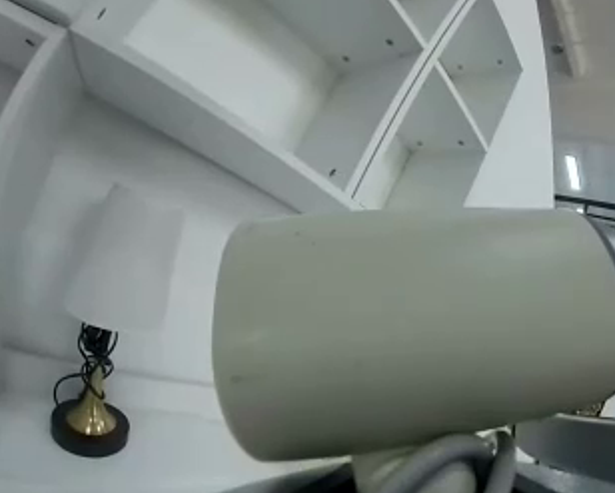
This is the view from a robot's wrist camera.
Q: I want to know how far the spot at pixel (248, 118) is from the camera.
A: 0.605 m.
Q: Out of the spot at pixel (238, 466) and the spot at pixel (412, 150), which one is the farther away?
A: The spot at pixel (412, 150).
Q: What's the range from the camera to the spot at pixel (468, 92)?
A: 0.748 m.
